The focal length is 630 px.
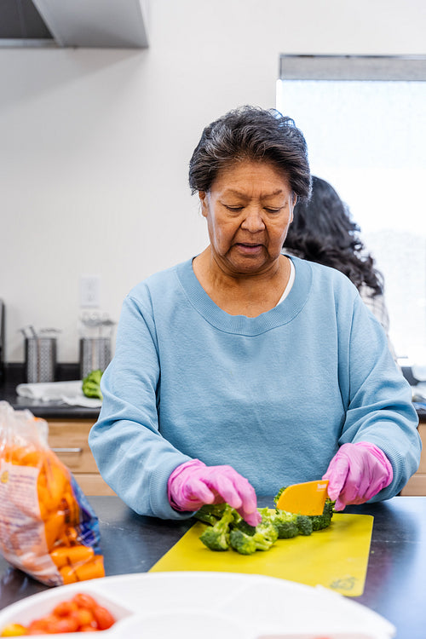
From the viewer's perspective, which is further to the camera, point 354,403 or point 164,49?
point 164,49

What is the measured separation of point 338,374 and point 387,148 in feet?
5.84

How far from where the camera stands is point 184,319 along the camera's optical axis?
125cm

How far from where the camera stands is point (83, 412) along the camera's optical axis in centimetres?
206

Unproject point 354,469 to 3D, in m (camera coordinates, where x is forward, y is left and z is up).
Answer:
(0.97, -0.22, -0.23)

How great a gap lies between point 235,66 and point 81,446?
5.36ft

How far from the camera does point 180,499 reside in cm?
91

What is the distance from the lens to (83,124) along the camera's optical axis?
2617mm

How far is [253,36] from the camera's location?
258 cm

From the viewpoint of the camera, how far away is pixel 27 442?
28.9 inches

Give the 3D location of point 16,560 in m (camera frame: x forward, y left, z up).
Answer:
(0.74, 0.23, -0.28)

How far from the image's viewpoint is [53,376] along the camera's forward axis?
2.54m

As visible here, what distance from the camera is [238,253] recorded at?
1.19m

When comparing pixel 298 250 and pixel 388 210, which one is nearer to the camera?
pixel 298 250

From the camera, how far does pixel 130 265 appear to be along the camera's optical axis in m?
2.63

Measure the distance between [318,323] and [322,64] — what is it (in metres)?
1.77

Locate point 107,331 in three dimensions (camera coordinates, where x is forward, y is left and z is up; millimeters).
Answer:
(2572, 429, -50)

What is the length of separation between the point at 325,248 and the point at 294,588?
1.65 metres

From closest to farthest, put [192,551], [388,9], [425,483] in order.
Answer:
[192,551] → [425,483] → [388,9]

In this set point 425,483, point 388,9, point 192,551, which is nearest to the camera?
point 192,551

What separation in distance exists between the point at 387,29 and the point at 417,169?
0.58m

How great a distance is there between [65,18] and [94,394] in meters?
1.38
